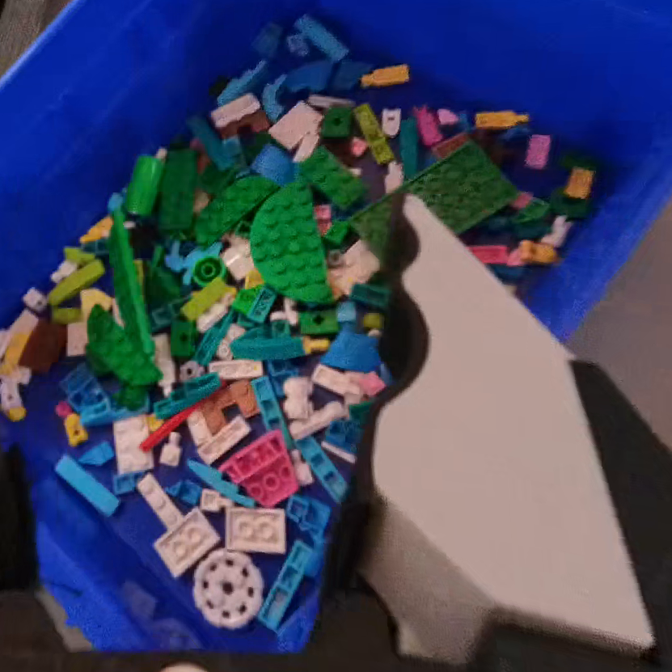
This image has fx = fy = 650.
depth reading for pixel column 336, row 532	26.5 centimetres
pixel column 467, row 555-pixel column 666, row 151 closer to camera	pixel column 467, row 555
pixel column 86, row 73 distance from viewpoint	25.3 centimetres
pixel column 483, row 344 ↔ pixel column 467, row 555 distance	3.4 centimetres
